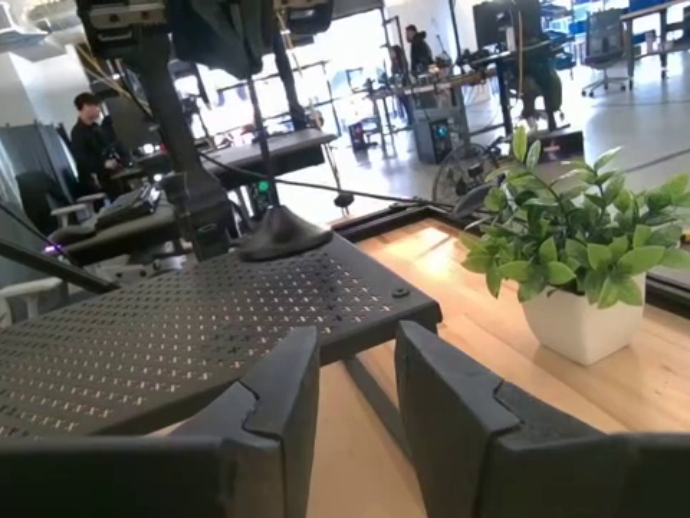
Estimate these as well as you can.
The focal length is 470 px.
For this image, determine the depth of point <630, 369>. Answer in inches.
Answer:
14.1 inches
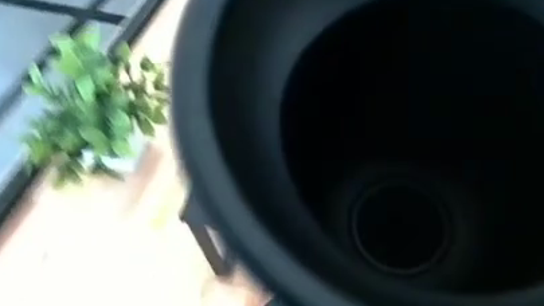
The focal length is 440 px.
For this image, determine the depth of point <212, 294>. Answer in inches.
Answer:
17.9 inches
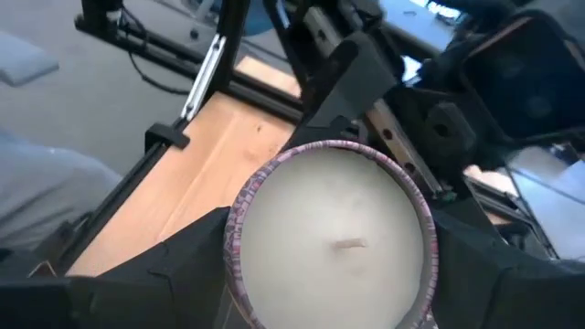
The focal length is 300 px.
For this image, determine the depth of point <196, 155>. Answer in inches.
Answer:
17.1 inches
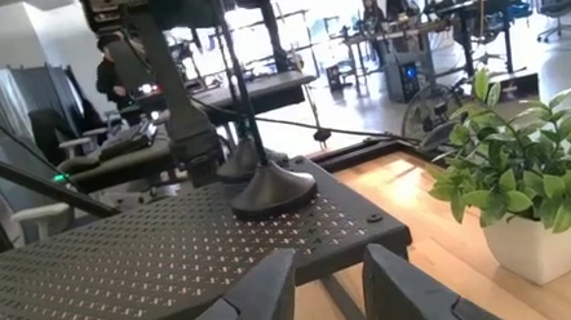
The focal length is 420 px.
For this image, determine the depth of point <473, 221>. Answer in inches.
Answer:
18.9 inches
